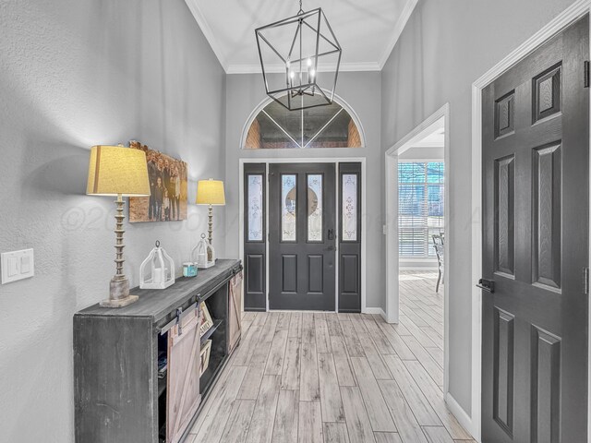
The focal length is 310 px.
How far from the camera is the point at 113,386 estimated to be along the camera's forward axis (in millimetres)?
1490

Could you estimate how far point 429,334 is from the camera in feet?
11.9

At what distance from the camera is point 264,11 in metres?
3.15

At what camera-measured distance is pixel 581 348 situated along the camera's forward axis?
3.91ft

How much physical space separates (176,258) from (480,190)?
2.41 metres

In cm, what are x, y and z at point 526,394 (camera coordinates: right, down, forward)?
(113, 85, 150)

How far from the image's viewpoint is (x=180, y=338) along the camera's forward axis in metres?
1.79

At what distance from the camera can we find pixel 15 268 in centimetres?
120

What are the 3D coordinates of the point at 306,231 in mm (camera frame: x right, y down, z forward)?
(153, 139, 4395)

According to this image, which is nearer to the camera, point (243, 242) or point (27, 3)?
point (27, 3)

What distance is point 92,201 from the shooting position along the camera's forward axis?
1.67 m

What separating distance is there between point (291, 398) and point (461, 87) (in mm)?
2569

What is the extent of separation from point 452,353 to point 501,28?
2105 millimetres

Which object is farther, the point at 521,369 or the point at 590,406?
the point at 521,369

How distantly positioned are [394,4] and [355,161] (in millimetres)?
1847

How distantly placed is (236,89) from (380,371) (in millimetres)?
3948

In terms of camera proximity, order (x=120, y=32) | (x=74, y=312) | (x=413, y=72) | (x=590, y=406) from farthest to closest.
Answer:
(x=413, y=72), (x=120, y=32), (x=74, y=312), (x=590, y=406)

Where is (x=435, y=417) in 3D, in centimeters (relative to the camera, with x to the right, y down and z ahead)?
(98, 137, 214)

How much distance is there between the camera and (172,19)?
2643 millimetres

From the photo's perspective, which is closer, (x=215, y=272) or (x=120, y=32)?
(x=120, y=32)

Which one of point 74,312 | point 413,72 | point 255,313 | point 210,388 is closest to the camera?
point 74,312

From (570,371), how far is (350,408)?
1436mm

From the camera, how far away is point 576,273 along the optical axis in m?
1.21
